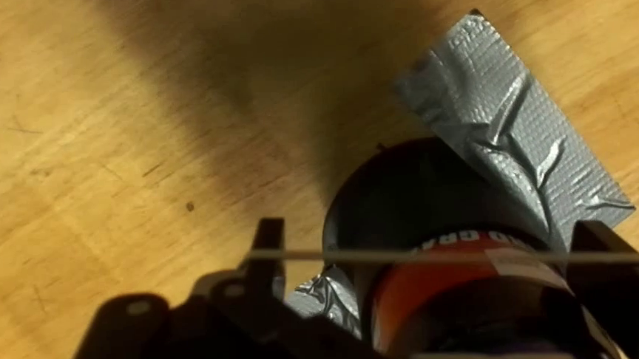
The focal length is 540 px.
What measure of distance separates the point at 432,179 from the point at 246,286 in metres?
0.131

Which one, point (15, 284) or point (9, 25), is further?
point (15, 284)

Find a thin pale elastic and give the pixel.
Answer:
(309, 255)

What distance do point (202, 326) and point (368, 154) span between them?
6.04 inches

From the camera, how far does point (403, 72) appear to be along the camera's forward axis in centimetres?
23.8

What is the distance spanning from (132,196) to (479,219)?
0.524ft

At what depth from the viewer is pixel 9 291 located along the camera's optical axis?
0.277 m

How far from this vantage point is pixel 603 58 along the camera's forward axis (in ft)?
0.774

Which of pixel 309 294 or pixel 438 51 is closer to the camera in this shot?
pixel 438 51

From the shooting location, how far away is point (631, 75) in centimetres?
23.8

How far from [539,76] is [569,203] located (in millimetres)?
64

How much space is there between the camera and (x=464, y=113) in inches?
9.57

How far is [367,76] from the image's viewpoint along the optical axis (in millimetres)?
239

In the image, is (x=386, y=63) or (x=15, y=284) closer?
(x=386, y=63)

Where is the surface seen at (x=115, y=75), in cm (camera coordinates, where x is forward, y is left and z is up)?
(24.0, 9.0, 4.6)

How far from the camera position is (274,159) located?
25.3 centimetres

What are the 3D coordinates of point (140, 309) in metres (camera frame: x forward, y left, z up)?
(0.108, 0.035, -0.025)

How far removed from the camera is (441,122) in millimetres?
245
